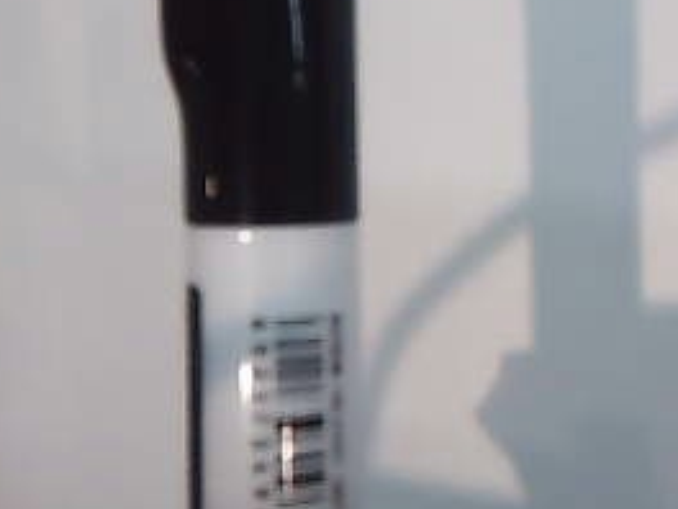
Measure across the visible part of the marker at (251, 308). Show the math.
Actual span ≈ 1.3 cm
Edges: (189, 310), (356, 307)
Span in the image = √((356 - 189)² + (310 - 307)²) = 167 px
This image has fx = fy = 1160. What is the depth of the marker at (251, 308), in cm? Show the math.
Depth = focal length · actual span / span in the image = 1160 · 1.3 / 167 = 9.0 cm
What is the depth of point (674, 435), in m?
0.16
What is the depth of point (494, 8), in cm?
16.8
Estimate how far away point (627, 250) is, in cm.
16.0
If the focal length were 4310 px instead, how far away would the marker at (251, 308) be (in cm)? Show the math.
Depth = focal length · actual span / span in the image = 4310 · 1.3 / 167 = 33.6 cm
